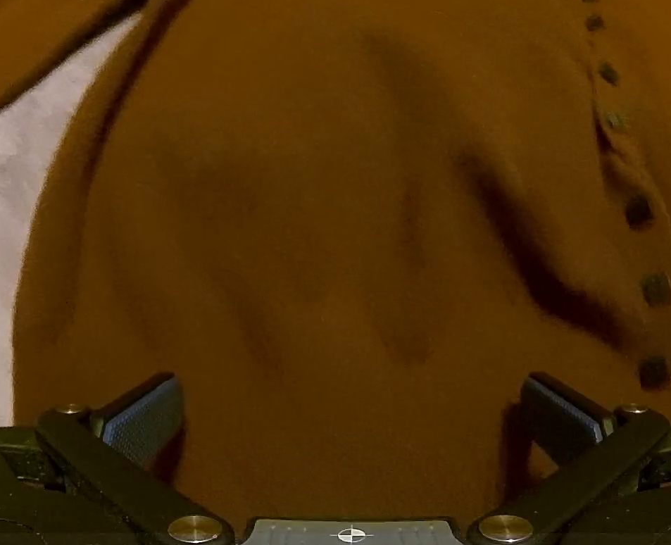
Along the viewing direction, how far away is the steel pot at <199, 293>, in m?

I can't tell, because I don't see any steel pot.

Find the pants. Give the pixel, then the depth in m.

No pants in view, so I can't say.

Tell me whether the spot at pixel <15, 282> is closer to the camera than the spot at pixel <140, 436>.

No.

